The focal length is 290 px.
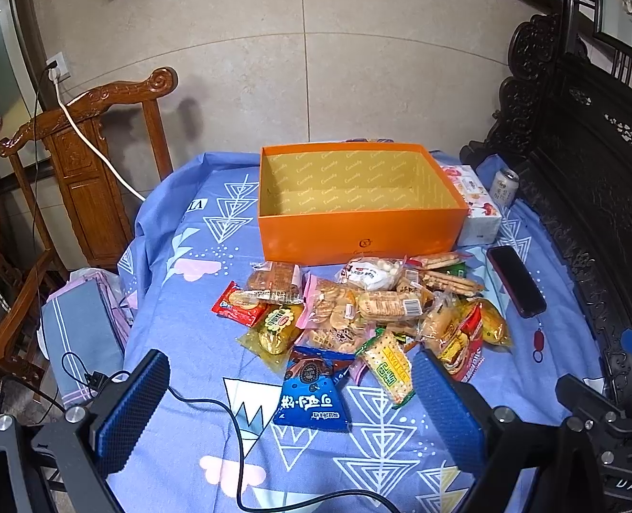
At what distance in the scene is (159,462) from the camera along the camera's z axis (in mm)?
272

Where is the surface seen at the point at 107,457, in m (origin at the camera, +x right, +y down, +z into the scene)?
(-0.055, 0.055, 0.050)

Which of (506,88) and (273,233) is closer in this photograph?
(273,233)

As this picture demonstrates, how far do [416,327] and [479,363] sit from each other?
136 millimetres

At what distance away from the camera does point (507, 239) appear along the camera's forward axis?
547 mm

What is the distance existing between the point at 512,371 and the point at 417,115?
23.24 inches

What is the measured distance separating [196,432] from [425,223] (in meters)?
0.45

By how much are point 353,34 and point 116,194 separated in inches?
26.35

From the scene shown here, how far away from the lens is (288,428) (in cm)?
32.1

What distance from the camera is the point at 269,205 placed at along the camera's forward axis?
518 mm

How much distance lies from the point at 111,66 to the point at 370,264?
0.76 metres

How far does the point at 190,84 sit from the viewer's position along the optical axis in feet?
1.86

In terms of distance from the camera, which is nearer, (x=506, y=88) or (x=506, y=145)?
(x=506, y=88)

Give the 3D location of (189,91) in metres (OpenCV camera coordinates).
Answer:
(-0.293, -0.402, 0.580)

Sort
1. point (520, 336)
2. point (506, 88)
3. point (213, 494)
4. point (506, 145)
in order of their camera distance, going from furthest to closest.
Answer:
point (506, 145) → point (506, 88) → point (520, 336) → point (213, 494)

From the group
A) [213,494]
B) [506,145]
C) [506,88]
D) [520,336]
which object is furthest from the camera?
[506,145]

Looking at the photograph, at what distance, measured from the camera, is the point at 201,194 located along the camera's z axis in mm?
635

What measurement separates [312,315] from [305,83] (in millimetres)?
514

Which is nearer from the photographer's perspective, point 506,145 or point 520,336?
point 520,336

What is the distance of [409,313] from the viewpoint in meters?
0.35

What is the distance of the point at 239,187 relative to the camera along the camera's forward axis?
0.65 metres

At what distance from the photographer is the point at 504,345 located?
38.3 cm

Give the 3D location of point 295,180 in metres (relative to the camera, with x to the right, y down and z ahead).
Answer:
(-0.042, -0.161, 0.608)
